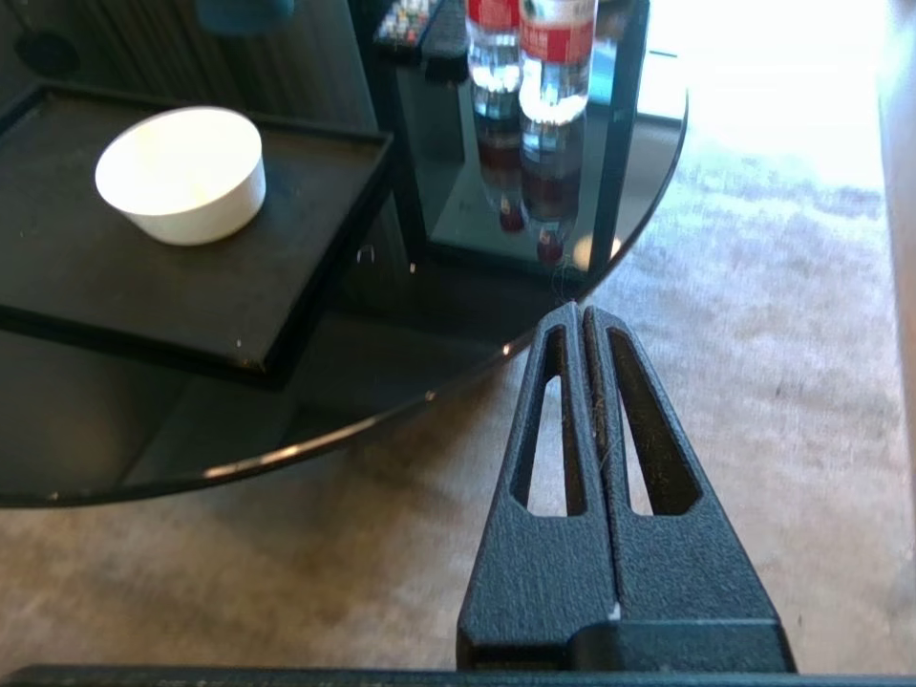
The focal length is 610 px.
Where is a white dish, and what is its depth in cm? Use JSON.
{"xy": [181, 165], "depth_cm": 50.2}
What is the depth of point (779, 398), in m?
0.900
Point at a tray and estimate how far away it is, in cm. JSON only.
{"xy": [41, 268], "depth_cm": 45.5}
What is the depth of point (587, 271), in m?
0.458
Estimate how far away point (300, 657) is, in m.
0.704
